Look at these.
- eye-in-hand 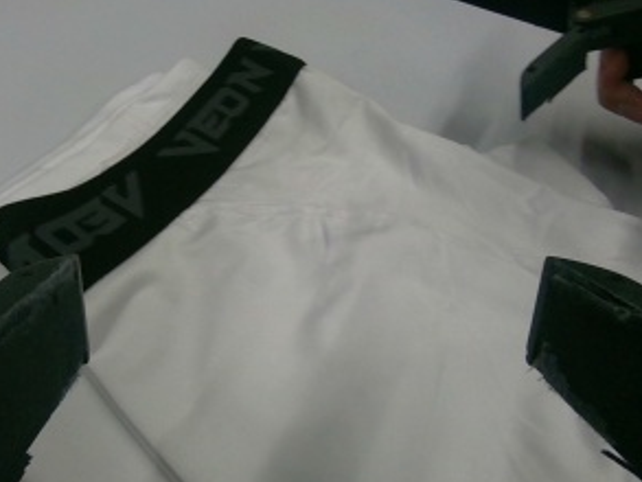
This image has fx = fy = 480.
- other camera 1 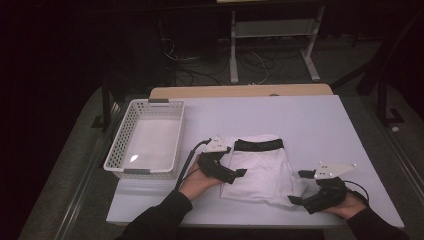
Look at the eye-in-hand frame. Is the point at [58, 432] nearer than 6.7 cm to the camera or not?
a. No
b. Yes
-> a
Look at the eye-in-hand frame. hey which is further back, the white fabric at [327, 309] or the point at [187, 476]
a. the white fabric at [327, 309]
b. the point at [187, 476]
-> a
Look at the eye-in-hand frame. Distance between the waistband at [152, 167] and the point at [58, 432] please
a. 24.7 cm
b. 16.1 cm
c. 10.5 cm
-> c
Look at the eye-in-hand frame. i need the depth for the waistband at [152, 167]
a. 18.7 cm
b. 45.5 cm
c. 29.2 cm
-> a
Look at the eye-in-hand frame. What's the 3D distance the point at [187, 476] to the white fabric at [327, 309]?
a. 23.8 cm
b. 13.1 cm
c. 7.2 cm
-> c
